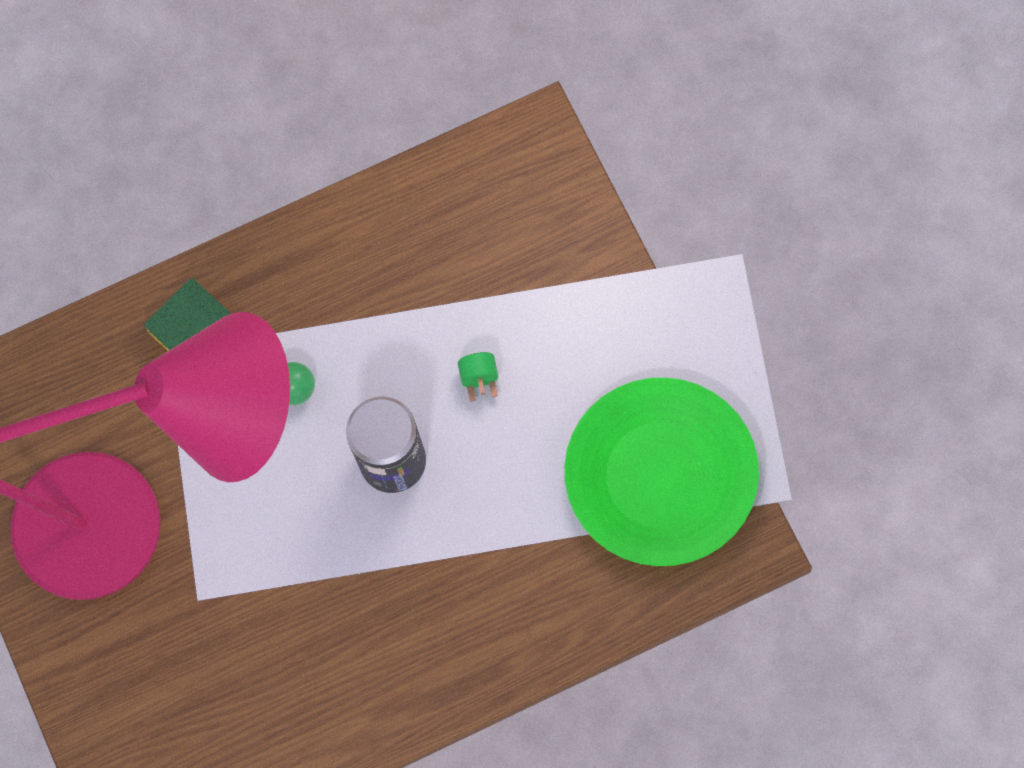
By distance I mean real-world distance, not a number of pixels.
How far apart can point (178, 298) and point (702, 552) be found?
577mm

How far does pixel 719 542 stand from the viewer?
7.465 feet

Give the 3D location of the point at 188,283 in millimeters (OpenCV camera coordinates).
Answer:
(-322, -100, 2368)

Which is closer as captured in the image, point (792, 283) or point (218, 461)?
point (218, 461)

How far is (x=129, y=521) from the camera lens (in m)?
2.314

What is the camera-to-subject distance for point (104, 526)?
2.314 meters

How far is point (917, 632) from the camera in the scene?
113.89 inches

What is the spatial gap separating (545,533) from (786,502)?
2.322 feet

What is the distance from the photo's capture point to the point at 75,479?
7.638 ft

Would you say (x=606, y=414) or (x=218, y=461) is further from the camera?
(x=606, y=414)

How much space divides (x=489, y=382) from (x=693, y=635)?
689 millimetres

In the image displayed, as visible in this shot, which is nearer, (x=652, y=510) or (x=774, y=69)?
(x=652, y=510)

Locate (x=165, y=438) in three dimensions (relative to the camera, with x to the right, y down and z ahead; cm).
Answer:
(-34.3, 5.4, 235.4)

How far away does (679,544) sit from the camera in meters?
2.286

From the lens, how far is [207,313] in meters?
2.358

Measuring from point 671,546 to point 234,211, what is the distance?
102.6 cm

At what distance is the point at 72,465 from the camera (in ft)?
7.652
